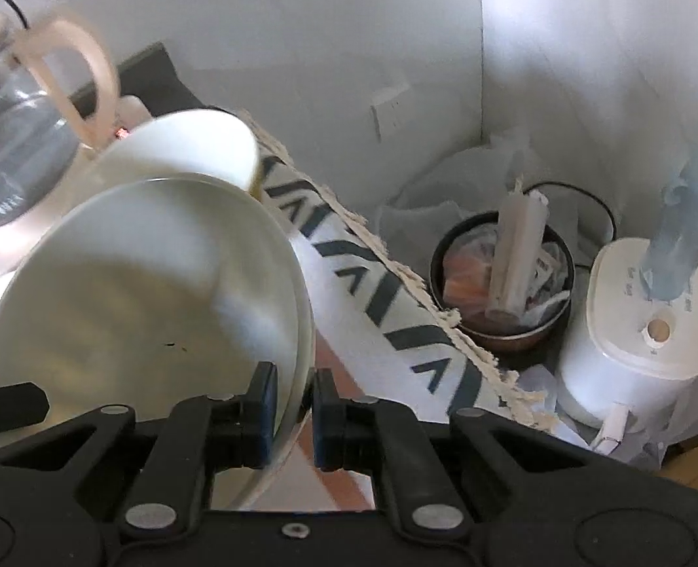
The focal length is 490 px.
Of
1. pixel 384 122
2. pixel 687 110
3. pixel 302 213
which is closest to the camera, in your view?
pixel 302 213

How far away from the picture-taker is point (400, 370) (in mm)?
291

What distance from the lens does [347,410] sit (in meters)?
0.102

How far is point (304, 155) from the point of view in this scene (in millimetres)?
775

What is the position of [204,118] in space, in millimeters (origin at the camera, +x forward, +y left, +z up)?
(345, 108, 126)

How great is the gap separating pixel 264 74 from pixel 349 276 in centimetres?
43.0

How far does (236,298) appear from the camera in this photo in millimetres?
199

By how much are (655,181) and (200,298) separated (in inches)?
30.97

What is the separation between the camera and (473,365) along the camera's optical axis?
0.961 feet

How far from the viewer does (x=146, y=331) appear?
0.675ft

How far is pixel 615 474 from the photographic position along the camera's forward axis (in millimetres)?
64

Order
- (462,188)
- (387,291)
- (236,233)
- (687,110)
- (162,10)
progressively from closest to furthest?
1. (236,233)
2. (387,291)
3. (162,10)
4. (687,110)
5. (462,188)

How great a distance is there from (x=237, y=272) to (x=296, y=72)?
0.551 m

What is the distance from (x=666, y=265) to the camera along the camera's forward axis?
499 mm

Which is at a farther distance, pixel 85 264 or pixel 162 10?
pixel 162 10

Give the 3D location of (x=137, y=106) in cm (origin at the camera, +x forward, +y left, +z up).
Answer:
(46.3, 22.3, 19.0)

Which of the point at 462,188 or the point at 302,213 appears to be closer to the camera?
the point at 302,213

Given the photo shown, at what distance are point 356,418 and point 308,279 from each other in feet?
0.769

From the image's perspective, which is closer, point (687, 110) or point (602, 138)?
point (687, 110)

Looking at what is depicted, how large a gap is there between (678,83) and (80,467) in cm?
77.4

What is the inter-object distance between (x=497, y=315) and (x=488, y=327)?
0.089 ft

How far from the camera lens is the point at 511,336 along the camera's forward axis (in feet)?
2.230

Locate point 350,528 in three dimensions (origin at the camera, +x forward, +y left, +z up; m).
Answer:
(0.057, -0.001, -0.031)
